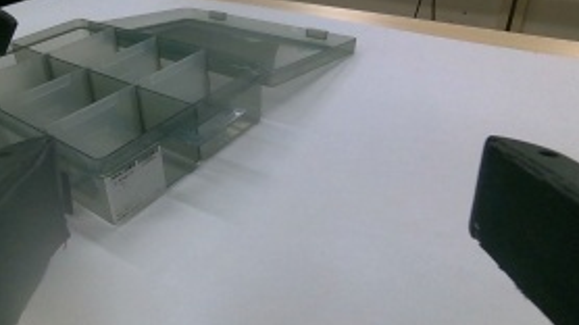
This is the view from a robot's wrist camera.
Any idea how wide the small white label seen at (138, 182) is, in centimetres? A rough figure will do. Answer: 3 cm or so.
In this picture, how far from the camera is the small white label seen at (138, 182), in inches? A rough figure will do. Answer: It's about 9 in away.
